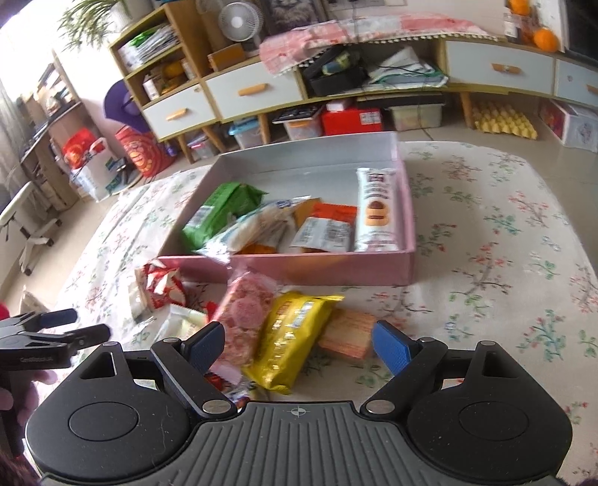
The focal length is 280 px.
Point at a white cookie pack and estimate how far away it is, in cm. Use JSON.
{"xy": [376, 209], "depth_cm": 25.2}
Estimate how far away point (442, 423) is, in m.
0.047
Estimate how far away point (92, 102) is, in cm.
126.1
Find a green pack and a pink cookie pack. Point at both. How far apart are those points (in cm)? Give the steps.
Green pack: at (221, 213), depth: about 28.9 cm
Pink cookie pack: at (245, 318), depth: about 20.3 cm
Gap across the image: about 10.2 cm
Depth gap = 28.9 - 20.3 = 8.6 cm
Distance = sqrt(gap across the image^2 + depth gap^2) = sqrt(10.2^2 + 8.6^2) = 13.3 cm
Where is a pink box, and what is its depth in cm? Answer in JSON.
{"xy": [329, 267], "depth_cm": 22.6}
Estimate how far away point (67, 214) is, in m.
1.759
